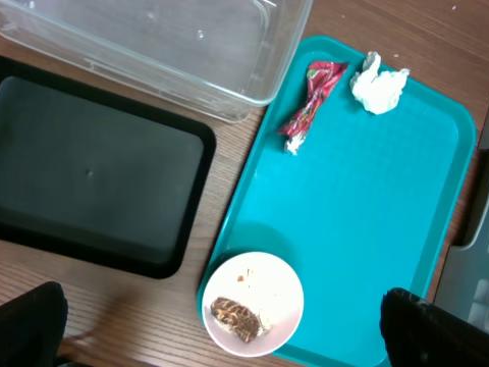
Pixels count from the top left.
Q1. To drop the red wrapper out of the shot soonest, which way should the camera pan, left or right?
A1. Left

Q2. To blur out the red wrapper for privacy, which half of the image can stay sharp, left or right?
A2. Left

